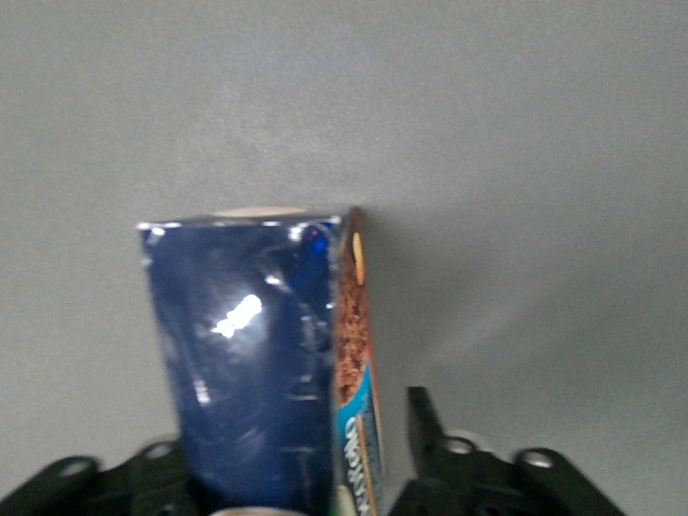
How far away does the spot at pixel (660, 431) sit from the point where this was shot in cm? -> 18.7 centimetres
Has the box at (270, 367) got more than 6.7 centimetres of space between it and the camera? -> yes
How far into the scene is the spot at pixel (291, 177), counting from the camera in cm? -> 18.3 centimetres
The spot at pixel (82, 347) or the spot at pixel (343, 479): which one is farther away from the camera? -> the spot at pixel (82, 347)
